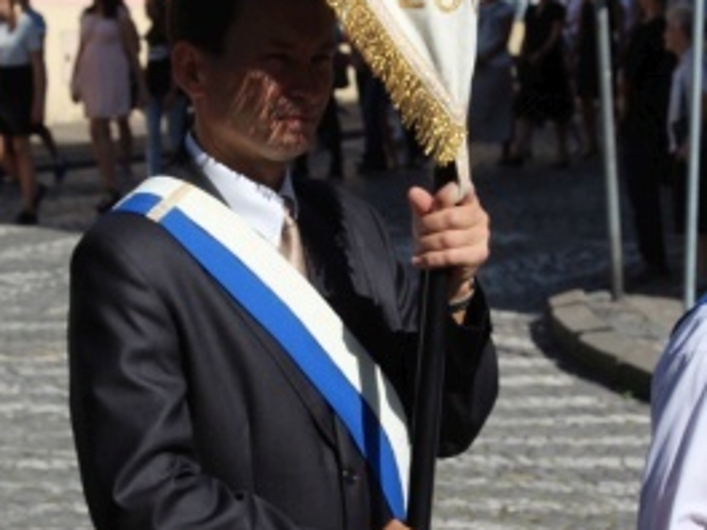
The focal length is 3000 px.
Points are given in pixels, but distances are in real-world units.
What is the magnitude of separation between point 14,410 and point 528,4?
19.1m

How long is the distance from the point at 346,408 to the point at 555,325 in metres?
11.8

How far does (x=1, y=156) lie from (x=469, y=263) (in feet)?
68.5

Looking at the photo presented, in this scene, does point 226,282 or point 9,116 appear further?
point 9,116

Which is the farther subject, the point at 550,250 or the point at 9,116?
the point at 9,116

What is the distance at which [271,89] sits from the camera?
12.7 ft

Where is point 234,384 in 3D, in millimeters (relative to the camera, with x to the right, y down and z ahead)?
(-153, 153, 3847)

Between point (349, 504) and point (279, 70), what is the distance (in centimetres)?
57

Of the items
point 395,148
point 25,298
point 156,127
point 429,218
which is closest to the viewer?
point 429,218

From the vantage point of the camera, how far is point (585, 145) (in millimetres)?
28107

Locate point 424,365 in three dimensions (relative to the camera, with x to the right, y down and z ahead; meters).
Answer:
(0.09, 0.13, 3.86)

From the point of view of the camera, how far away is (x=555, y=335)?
15560 millimetres

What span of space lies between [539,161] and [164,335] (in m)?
24.1

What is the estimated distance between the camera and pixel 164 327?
3.82m

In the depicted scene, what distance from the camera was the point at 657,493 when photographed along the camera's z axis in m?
4.21

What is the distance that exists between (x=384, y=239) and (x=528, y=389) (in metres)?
9.76

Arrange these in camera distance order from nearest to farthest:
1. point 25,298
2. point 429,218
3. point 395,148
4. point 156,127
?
point 429,218
point 25,298
point 156,127
point 395,148

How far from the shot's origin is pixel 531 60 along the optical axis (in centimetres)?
2699

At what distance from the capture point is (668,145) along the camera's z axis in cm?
1775

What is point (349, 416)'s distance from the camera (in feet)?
12.7

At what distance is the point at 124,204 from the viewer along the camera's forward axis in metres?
3.96

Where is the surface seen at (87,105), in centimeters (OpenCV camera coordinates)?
(-211, -126, 2376)

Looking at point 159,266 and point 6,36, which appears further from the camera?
point 6,36
